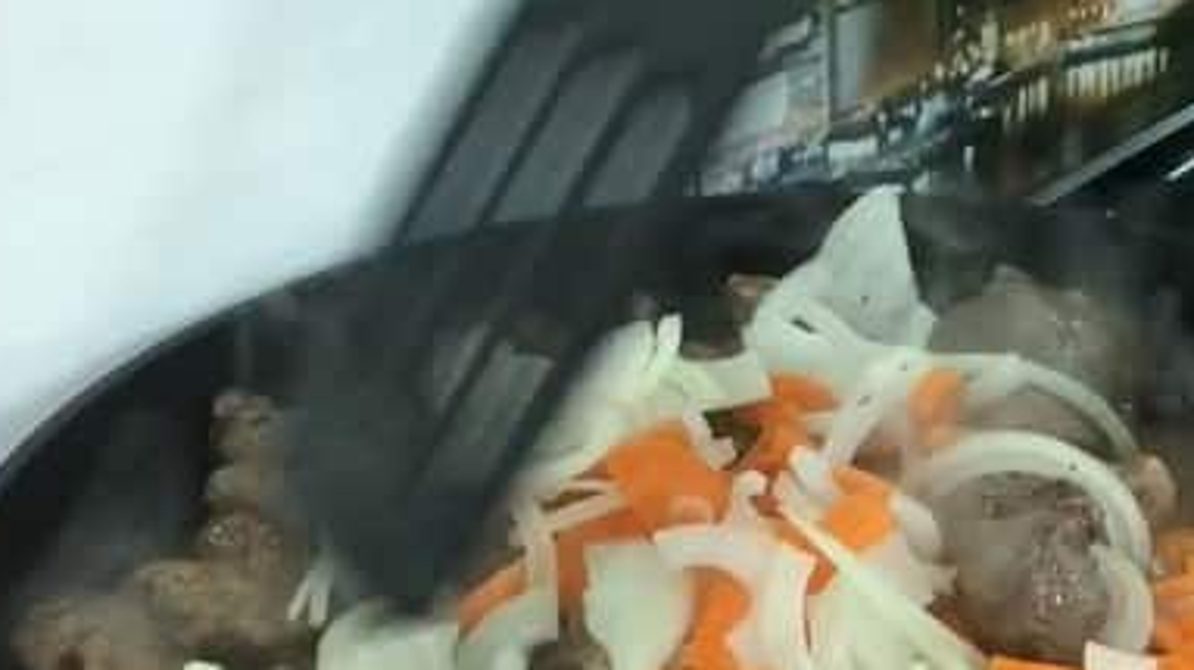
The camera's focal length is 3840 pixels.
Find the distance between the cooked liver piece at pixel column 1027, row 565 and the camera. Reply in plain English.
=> 72.6 cm, roughly.
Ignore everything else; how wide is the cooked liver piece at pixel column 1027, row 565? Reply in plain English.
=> I'd say 3.8 cm.
